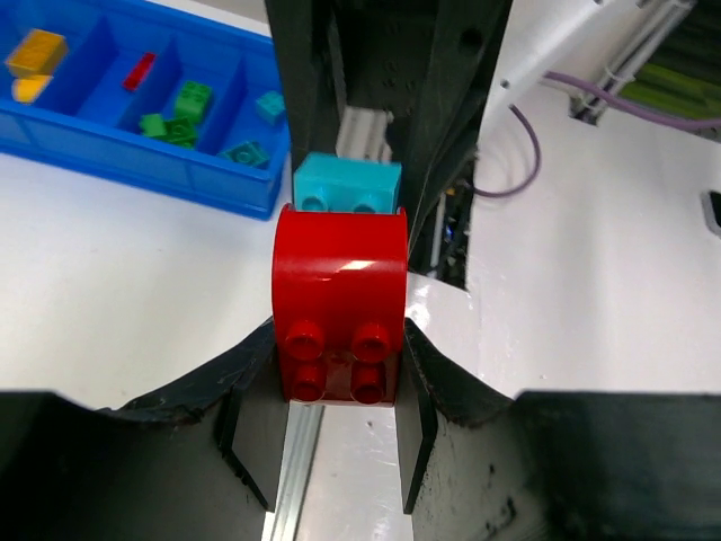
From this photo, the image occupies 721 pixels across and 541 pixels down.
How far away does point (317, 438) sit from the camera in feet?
1.33

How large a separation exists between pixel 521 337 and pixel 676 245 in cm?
30.2

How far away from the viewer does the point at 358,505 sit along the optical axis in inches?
15.00

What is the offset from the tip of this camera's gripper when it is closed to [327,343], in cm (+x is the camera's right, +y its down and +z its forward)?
(-0.2, 0.1, -3.8)

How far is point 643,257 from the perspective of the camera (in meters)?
0.58

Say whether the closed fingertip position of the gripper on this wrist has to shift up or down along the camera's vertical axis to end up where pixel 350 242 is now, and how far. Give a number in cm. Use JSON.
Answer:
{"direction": "up", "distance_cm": 2.4}

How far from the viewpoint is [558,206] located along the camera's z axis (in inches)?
23.42

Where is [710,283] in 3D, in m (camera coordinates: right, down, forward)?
(0.469, 0.012, 0.586)

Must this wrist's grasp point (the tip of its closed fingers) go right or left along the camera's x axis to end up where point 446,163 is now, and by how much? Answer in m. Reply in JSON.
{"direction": "right", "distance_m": 0.040}

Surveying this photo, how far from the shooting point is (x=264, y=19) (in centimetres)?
66.4

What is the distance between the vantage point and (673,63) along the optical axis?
237.1cm

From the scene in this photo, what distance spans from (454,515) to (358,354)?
5.3 cm

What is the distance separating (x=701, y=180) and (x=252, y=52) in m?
0.68

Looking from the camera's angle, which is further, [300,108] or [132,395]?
[132,395]

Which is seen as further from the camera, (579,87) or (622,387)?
(579,87)

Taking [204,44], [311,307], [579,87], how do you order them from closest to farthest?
1. [311,307]
2. [204,44]
3. [579,87]

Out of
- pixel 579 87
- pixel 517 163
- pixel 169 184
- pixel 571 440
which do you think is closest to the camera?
pixel 571 440

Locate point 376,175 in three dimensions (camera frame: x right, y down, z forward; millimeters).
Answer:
(5, -30, 133)

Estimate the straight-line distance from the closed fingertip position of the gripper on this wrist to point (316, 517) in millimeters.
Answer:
292

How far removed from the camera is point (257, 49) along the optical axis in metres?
0.51

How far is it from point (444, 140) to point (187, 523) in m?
0.14

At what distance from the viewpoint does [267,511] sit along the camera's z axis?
4.05 inches

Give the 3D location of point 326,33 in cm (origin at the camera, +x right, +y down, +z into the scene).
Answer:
(-1.2, -8.5, 15.5)

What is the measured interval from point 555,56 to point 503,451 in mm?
442

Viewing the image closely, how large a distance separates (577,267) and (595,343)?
0.10m

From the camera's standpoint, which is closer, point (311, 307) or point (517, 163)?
point (311, 307)

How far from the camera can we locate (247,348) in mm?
107
